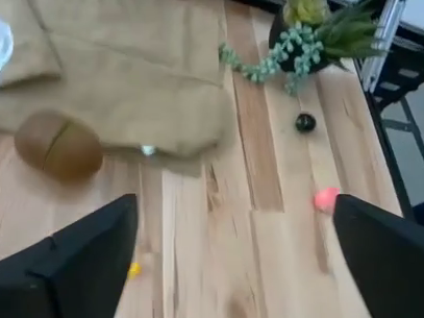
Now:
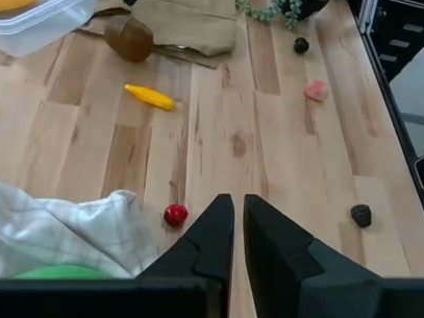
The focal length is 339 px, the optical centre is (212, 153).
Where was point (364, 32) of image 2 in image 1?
[367, 90]
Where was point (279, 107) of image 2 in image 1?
[284, 234]
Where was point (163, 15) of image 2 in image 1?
[114, 79]
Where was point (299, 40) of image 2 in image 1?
[304, 117]
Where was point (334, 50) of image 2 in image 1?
[339, 119]
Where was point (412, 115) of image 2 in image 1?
hidden
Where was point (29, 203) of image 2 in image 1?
out of view
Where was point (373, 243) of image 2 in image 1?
out of view
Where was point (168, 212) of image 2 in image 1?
out of view
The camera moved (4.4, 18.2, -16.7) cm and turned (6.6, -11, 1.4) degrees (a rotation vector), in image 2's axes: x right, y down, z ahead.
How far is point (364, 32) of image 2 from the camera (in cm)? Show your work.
Same point in image 1: (367, 90)
Lens distortion: small
With the camera's turn undone = (367, 90) rotated by (-6.6, 11, -1.4) degrees = (450, 120)
Disparity in y = 120 − 32 = 88 px
Pixels from centre = 120 − 153 = -33 px
Depth = (focal length × move down − pixels from centre × move ahead) / disparity = (339 × 18.2 − (-33) × (-16.7)) / 88 = (6169.8 − 551.1) / 88 = 5618.7 / 88 = 63.8 cm
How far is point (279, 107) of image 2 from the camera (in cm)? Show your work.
Same point in image 1: (284, 234)
Lens distortion: small
With the camera's turn undone = (284, 234) rotated by (-6.6, 11, -1.4) degrees = (363, 281)
Disparity in y = 281 − 107 = 174 px
Pixels from centre = 281 − 153 = 128 px
Depth = (focal length × move down − pixels from centre × move ahead) / disparity = (339 × 18.2 − 128 × (-16.7)) / 174 = (6169.8 − (-2137.6)) / 174 = 8307.4 / 174 = 47.7 cm
